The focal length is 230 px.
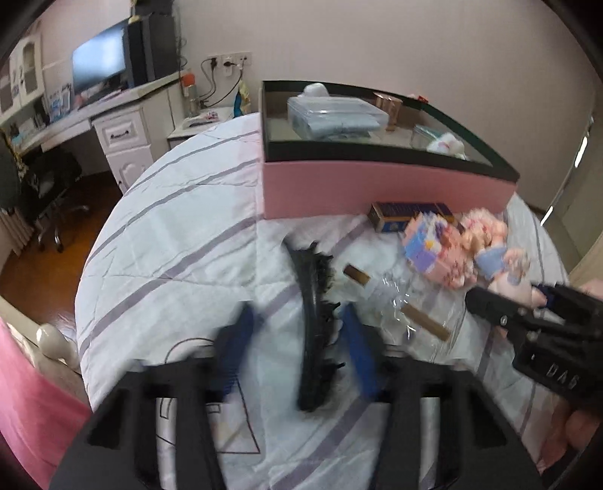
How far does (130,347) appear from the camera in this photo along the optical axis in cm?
9.3

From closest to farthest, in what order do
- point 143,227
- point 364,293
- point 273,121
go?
point 364,293 < point 143,227 < point 273,121

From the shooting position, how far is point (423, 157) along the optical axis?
0.141m

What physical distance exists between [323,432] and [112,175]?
216.8 cm

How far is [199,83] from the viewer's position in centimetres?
99.9

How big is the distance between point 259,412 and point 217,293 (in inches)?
2.63

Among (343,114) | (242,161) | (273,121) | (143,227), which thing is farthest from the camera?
(273,121)

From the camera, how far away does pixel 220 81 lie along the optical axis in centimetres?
101.1

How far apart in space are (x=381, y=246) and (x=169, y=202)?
0.550 ft

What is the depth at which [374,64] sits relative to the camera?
944 mm

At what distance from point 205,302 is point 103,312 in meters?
0.073

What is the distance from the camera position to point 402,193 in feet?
0.535

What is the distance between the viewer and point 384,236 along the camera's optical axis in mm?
160

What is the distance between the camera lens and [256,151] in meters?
0.231

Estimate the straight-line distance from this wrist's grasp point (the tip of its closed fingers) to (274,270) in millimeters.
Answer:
25

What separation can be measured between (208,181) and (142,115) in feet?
2.883

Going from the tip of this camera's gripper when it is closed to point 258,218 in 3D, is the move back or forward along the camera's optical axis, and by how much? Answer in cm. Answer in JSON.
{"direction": "forward", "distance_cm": 3.3}

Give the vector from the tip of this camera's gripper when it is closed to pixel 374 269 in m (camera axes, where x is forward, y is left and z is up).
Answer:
(0.009, -0.049, 0.022)

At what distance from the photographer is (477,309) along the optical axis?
0.373 ft

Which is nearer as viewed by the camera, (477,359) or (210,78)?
(477,359)

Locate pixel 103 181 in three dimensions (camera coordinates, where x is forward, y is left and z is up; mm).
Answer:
(1378, 1601, 556)

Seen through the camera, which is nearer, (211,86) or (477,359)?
(477,359)

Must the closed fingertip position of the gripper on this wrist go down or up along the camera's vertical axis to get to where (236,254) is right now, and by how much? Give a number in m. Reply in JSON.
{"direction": "up", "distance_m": 0.031}

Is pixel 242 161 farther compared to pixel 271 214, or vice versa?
pixel 242 161

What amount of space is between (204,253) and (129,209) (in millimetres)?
98

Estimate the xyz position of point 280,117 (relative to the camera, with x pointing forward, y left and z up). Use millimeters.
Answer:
(297, 23, 189)

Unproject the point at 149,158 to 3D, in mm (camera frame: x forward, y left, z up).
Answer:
(829, 652, 401)
